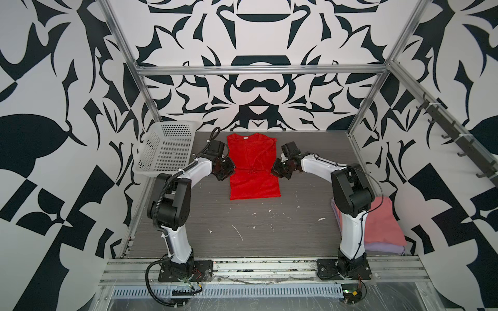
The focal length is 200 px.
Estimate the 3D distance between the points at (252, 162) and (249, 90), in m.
0.390
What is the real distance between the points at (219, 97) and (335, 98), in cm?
65.3
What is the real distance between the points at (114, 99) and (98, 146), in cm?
21.4
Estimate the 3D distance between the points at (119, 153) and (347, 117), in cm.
122.9
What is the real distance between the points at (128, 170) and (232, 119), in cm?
61.5
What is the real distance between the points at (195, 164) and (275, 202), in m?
0.468
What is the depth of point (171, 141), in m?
1.180
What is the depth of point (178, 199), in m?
0.504
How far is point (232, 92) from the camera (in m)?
1.077
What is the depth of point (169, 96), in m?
1.087
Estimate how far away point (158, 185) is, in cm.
51.8
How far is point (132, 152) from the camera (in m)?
0.956
